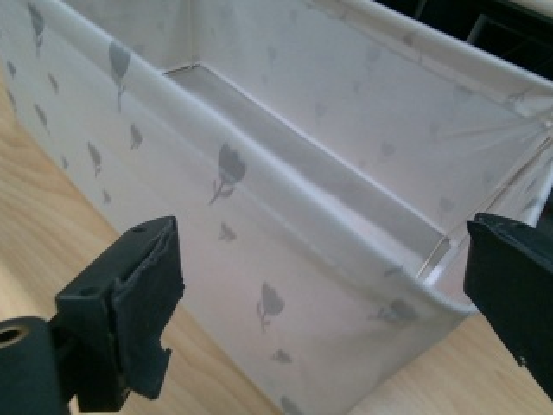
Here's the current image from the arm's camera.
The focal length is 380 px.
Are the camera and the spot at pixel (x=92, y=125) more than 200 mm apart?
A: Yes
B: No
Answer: A
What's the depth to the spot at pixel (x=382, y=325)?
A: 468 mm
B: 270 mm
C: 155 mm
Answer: C
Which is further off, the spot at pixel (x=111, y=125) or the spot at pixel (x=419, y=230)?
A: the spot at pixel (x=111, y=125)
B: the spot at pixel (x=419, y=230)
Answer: B
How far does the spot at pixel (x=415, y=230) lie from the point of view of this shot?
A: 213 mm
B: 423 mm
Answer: B
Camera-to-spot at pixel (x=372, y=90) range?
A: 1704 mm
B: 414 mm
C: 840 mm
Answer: B
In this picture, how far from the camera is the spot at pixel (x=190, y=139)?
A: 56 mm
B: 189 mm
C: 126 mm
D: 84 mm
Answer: B
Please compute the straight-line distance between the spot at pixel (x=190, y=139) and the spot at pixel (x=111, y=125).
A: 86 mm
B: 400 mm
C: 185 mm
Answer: A
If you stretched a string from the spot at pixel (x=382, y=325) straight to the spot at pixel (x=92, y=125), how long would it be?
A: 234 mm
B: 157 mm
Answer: A
